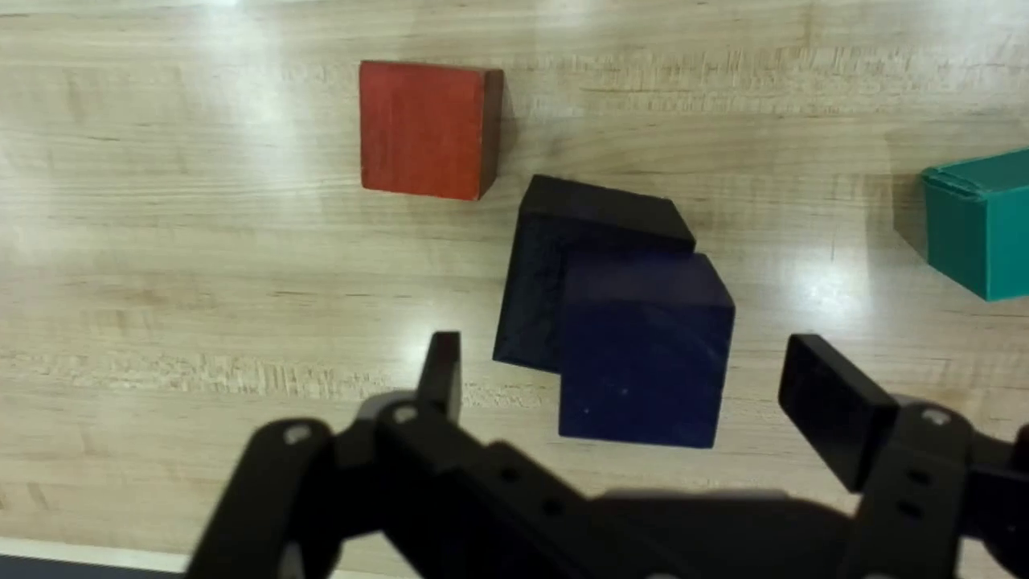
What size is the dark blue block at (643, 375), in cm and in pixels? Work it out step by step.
Real span ≈ 6.4 cm
Opposite edges: (638, 442), (653, 253)
Span in the image = √((653 − 638)² + (442 − 253)²) = 190 px
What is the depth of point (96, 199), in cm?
31.4
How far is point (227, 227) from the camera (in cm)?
31.0
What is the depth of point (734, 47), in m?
0.249
